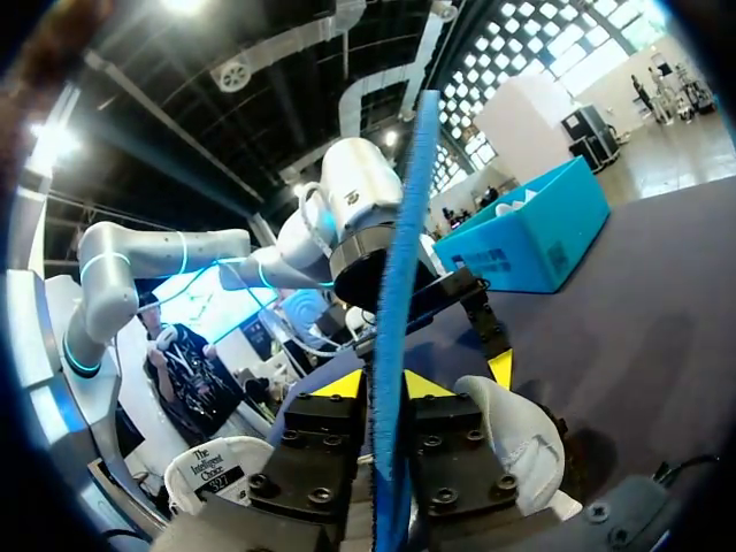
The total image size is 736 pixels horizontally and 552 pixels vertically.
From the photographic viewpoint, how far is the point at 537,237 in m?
0.297

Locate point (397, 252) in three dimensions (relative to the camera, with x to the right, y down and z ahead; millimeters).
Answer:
(4, -9, 74)

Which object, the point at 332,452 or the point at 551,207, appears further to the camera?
the point at 551,207

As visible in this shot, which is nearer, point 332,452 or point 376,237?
point 332,452

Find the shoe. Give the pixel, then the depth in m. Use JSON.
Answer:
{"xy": [506, 436], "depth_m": 0.077}

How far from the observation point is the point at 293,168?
224.96 inches

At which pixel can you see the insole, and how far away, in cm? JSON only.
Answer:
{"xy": [404, 229], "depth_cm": 7.4}

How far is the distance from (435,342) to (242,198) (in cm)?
673.2

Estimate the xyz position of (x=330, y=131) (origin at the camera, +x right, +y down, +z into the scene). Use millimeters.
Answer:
(-1418, -4006, 5405)

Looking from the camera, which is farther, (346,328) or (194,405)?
(346,328)

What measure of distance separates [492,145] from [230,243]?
634.2 cm

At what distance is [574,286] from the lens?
279mm

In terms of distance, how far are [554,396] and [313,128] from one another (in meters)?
6.531

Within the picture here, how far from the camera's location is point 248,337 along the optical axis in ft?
13.242

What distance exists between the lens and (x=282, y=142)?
4845 millimetres

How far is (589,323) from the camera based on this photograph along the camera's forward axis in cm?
20.1

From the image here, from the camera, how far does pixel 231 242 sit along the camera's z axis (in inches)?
21.02

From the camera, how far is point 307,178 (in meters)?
6.174

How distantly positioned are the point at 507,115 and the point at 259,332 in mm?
7077
